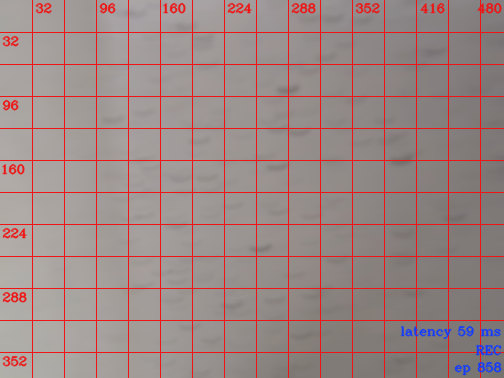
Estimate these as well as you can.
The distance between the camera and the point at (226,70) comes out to 8.7 centimeters.
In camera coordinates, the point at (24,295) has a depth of 10.1 centimeters.
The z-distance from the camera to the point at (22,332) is 10.3 centimeters.
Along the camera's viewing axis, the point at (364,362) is 9.0 centimeters out.
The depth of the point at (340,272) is 8.8 centimeters.
